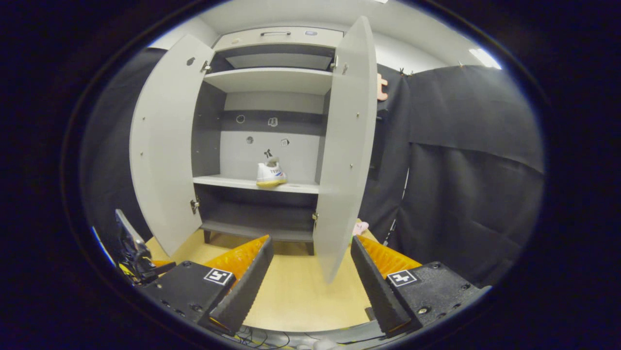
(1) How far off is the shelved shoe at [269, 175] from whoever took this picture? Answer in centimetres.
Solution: Around 42.8cm
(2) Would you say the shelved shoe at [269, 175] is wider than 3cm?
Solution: Yes
